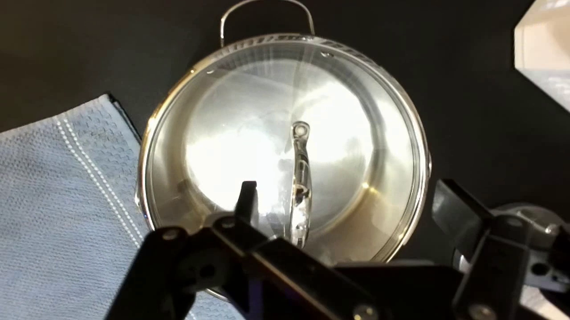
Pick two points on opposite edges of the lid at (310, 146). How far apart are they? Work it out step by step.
Real size ≈ 24.1 cm
Edges: (155, 114), (426, 171)
Apparent size = sqrt((426 - 155)^2 + (171 - 114)^2) = 277 px
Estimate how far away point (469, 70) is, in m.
0.404
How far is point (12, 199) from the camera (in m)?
0.375
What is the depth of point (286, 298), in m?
0.084
